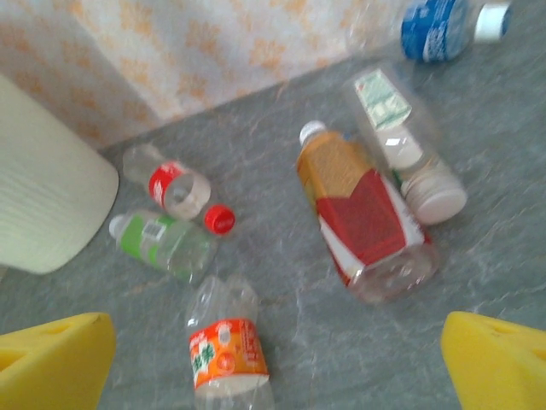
Compute the depth of the point at (x=410, y=289) in camera coordinates. Tell me briefly.
The camera is 25.5 cm from the point at (x=410, y=289).

I'd like to know which is nearer the camera: the point at (x=356, y=381) or the point at (x=282, y=87). Tell me briefly.
The point at (x=356, y=381) is closer.

Is the point at (x=519, y=286) farther from the camera than the point at (x=135, y=366), or is it the other way around? Tell me briefly.
The point at (x=135, y=366).

Is the point at (x=414, y=260) further back in the scene than the point at (x=210, y=49)?
No

